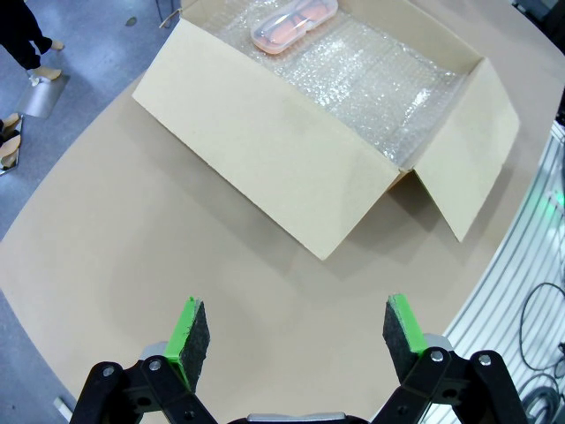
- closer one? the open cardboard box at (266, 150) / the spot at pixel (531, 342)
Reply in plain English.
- Weighing the open cardboard box at (266, 150) against the spot at pixel (531, 342) for camera distance, the nearer is the open cardboard box at (266, 150).
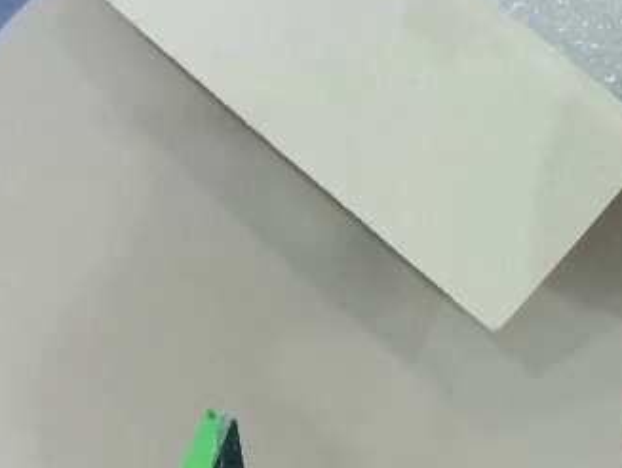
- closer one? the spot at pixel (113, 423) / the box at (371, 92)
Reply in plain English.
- Weighing the spot at pixel (113, 423) against the box at (371, 92) for camera distance, the nearer is the box at (371, 92).
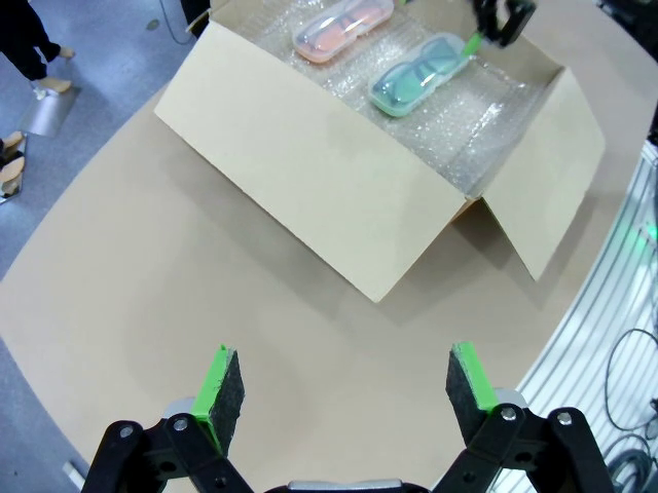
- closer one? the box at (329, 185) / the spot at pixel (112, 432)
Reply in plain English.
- Weighing the box at (329, 185) against the spot at pixel (112, 432) for camera distance, the nearer is the spot at pixel (112, 432).
